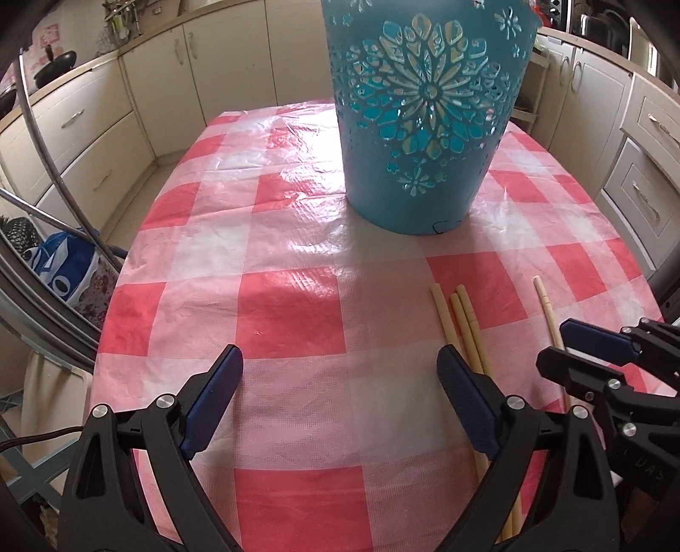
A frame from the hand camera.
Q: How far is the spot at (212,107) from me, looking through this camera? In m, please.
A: 0.917 m.
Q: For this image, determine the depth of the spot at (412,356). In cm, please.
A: 12.1 cm.
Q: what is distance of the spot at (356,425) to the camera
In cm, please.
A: 10.2 cm.
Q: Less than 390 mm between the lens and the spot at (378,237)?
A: Yes.
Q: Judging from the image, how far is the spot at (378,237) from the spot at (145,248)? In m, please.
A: 0.179 m.
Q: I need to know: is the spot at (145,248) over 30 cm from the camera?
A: No.
